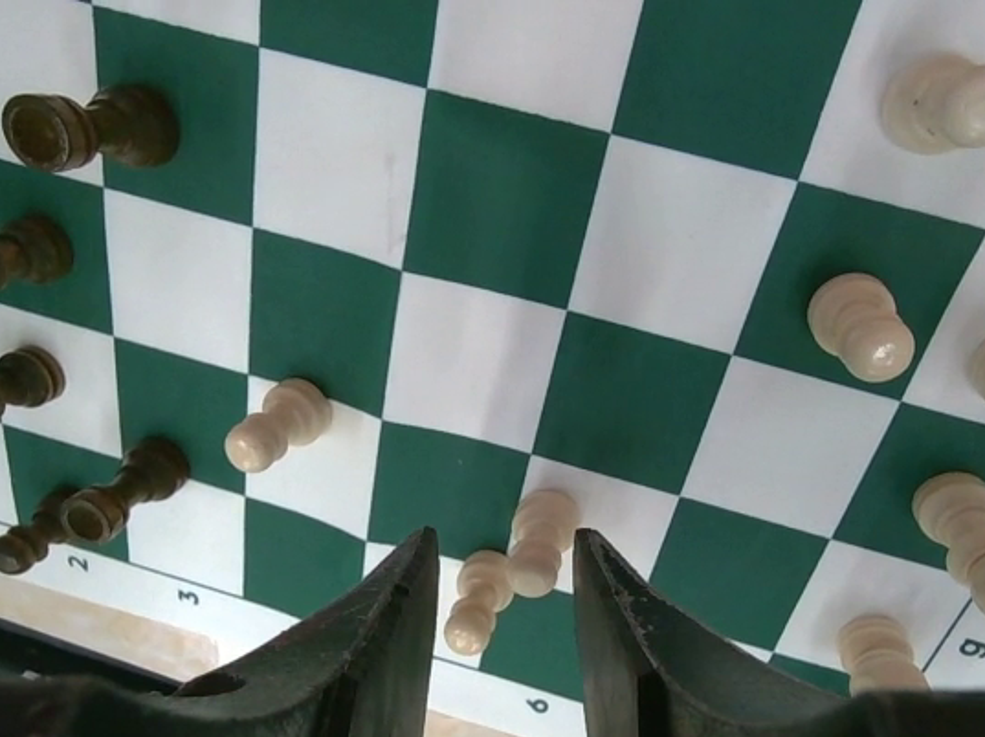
Operator: Reading the camera's view from left to right, is the gripper reached after the dark brown pawn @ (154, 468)?
Robot: yes
Operator: Which side of the dark brown pawn is its far side from the gripper, left or right, as the camera sees it?
Robot: left
Operator: Should a rope on the dark brown rook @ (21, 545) be pulled rightwards to centre it in the frame?
Robot: yes
